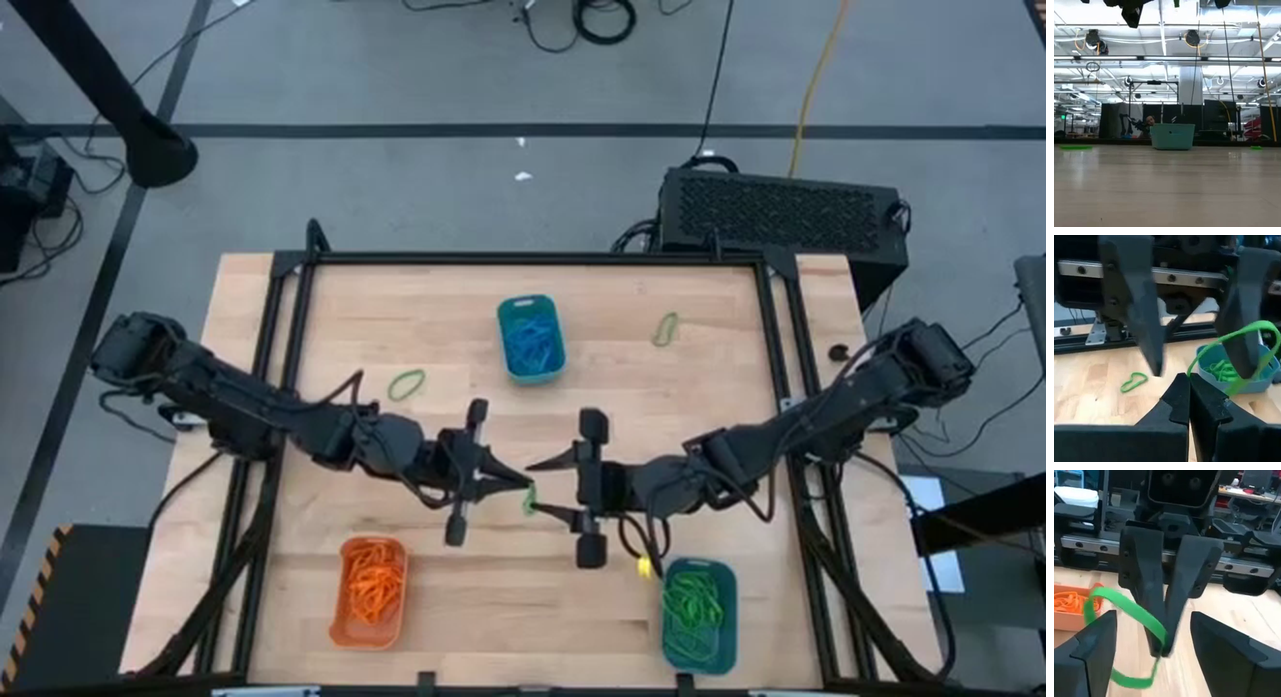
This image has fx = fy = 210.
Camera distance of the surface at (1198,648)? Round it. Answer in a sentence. The surface at (1198,648) sits 0.10 metres from the camera.
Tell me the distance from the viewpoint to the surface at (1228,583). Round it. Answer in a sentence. Seen from the camera, the surface at (1228,583) lies at a depth of 0.20 metres.
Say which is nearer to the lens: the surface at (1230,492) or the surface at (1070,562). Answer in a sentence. Between the surface at (1230,492) and the surface at (1070,562), the one closer to the camera is the surface at (1070,562).
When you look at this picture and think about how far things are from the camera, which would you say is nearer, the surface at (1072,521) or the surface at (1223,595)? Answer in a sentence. The nearer to the camera, of the surface at (1072,521) and the surface at (1223,595), is the surface at (1072,521).
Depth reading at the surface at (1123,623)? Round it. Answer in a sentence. The camera sees the surface at (1123,623) at a depth of 0.42 metres.
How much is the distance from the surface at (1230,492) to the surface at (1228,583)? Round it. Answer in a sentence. The vector from the surface at (1230,492) to the surface at (1228,583) has a length of 3.35 metres.
